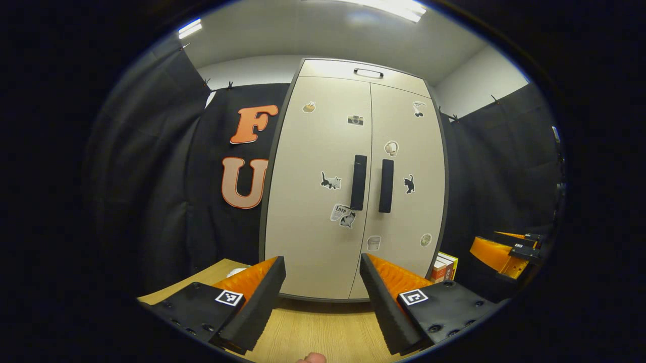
line length pixel (422, 210) to pixel (434, 188) (mm) = 83
pixel (283, 124) observed depth (mm) = 414
depth at pixel (307, 195) (mm) = 390
estimated 3D distance, pixel (268, 169) to pixel (283, 124) (mm) = 150
relative depth pixel (356, 139) wrt pixel (377, 299) (mm) = 322
